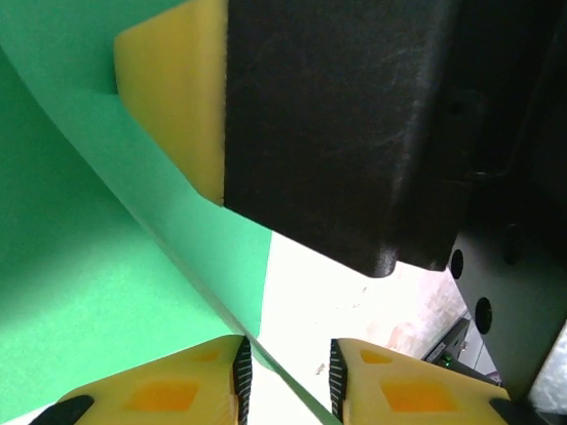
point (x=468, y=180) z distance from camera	0.072 meters
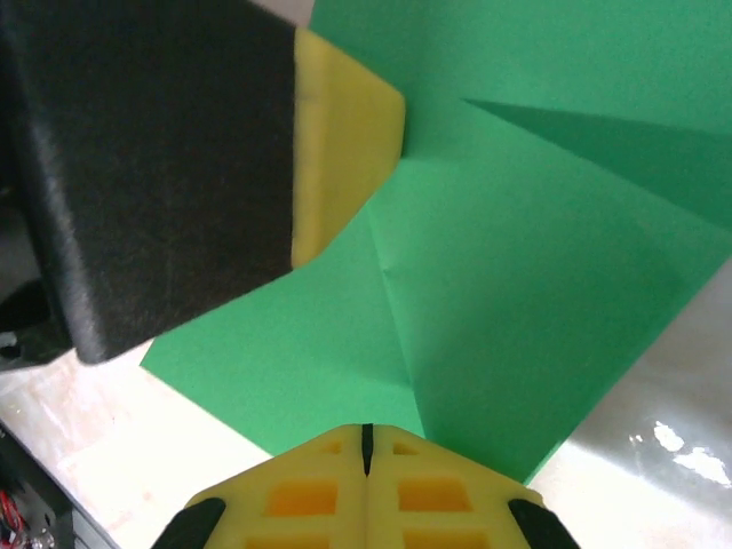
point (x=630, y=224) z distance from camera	0.079 meters
